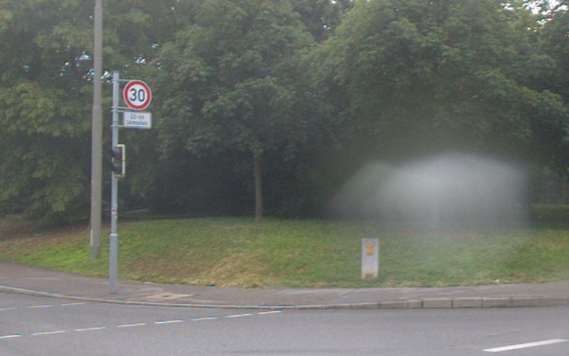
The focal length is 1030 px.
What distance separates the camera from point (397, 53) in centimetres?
2570

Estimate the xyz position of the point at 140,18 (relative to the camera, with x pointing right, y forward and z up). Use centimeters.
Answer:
(-488, 3531, 514)

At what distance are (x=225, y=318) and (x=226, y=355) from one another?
5085 mm

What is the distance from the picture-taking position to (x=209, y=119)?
29007 millimetres

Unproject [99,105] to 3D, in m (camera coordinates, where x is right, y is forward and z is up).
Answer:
(-5.18, 29.29, 1.93)

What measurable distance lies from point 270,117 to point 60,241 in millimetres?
8124

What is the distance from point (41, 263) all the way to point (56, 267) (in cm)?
163

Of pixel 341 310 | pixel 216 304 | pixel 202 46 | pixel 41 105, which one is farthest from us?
pixel 41 105

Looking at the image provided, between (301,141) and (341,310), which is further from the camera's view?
(301,141)

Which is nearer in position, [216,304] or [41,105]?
[216,304]

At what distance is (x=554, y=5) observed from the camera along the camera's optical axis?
29060 mm

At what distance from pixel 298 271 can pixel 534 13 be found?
11397 millimetres

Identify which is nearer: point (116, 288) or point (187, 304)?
point (187, 304)

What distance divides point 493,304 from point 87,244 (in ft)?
58.5

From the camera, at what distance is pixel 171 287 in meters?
22.6

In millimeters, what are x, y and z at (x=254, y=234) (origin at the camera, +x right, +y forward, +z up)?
(-786, 27418, -1432)

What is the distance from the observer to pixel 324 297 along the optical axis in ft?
64.7

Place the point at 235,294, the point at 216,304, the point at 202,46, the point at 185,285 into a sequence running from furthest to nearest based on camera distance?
the point at 202,46 → the point at 185,285 → the point at 235,294 → the point at 216,304

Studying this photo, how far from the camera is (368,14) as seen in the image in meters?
26.0

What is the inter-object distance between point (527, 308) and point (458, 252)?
5855mm

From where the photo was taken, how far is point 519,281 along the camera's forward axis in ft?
68.5

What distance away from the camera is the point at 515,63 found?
27058 mm

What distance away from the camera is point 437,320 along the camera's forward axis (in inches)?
624
